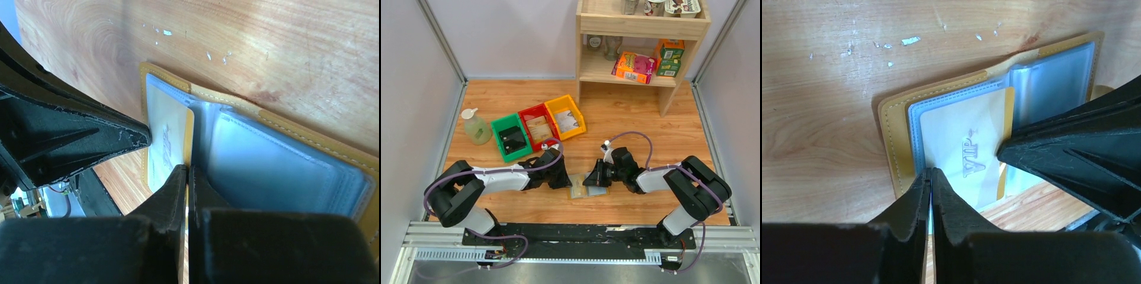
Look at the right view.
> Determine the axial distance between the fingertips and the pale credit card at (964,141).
1.4 centimetres
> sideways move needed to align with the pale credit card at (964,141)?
right 1.9 centimetres
